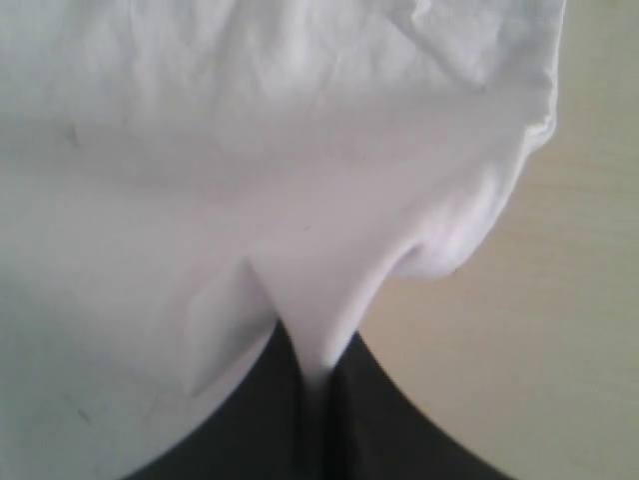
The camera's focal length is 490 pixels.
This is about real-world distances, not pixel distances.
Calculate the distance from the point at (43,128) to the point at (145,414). 115mm
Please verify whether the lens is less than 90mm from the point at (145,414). Nope
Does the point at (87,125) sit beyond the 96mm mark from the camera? Yep
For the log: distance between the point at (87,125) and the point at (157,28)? 44mm
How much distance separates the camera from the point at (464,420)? 192mm
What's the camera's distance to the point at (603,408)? 187mm
